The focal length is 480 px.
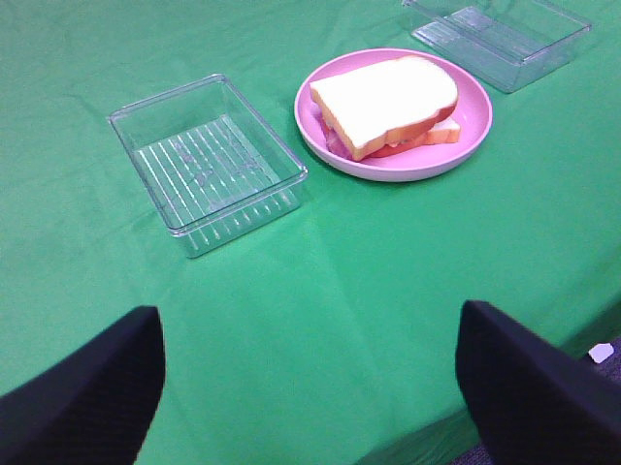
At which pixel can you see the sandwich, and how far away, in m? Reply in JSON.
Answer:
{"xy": [387, 106], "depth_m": 0.491}

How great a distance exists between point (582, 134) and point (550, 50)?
0.107m

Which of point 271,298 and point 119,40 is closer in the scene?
point 271,298

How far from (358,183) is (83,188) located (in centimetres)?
28.3

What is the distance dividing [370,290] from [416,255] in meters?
0.057

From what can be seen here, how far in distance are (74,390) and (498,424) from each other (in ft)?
0.269

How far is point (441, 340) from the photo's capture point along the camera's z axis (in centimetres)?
37.7

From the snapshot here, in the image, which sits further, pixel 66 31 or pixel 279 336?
pixel 66 31

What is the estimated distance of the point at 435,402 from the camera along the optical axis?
34.8cm

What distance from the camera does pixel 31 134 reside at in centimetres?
55.8

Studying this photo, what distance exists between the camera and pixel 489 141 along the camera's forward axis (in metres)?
0.521

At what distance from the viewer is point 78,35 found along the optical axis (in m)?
0.699

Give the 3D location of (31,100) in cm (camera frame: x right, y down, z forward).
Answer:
(-34.4, -13.8, 60.1)

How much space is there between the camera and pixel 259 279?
1.375 ft

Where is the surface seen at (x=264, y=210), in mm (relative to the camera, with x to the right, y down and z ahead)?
(-41, -1, 444)

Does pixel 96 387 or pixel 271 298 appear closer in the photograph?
pixel 96 387

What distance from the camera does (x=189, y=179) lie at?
49.9cm

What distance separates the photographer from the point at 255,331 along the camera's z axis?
38.7 cm

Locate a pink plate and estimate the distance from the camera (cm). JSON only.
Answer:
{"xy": [471, 120], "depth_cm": 52.5}
